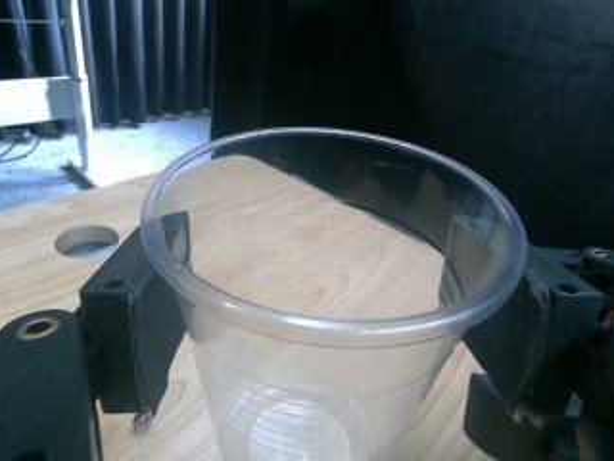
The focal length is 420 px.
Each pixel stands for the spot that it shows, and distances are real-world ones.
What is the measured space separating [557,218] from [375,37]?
701mm

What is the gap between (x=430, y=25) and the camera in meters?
1.124

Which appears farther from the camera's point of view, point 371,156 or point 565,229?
point 565,229

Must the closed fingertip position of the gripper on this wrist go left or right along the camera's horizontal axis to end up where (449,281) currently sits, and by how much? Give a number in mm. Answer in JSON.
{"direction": "right", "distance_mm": 30}

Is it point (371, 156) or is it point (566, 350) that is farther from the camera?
point (371, 156)

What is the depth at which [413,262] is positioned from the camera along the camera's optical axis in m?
0.115

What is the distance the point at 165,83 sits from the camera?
7.526 ft

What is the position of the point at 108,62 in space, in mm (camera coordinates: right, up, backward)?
(-986, 833, -1998)

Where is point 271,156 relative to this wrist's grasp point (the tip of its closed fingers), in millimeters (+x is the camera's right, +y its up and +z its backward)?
(-12, 28, 0)

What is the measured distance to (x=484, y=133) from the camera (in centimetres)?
111.5

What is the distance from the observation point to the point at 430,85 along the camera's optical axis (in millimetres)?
1174

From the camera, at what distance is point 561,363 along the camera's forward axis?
7.5cm

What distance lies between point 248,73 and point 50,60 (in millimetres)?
1007

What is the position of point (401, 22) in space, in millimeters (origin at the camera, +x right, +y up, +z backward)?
(262, 579, -1172)

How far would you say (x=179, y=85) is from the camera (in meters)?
2.319

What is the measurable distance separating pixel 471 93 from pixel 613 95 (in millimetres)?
301

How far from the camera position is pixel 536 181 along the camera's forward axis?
106.3cm

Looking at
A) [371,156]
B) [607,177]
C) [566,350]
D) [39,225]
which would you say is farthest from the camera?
[607,177]

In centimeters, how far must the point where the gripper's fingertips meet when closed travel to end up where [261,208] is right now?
2.4

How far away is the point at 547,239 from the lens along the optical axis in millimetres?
1082

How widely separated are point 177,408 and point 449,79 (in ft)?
3.711

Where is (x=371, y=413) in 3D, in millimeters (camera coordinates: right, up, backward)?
(11, -33, -76)

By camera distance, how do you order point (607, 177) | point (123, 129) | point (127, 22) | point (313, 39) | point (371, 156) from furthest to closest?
point (123, 129) > point (127, 22) > point (313, 39) > point (607, 177) > point (371, 156)

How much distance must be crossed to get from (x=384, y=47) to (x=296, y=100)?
0.355 m

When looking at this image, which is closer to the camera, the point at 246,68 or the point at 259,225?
the point at 259,225

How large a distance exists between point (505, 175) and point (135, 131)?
1.805m

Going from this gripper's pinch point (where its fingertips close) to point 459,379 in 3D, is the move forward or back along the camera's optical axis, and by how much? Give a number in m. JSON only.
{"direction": "forward", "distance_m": 0.165}
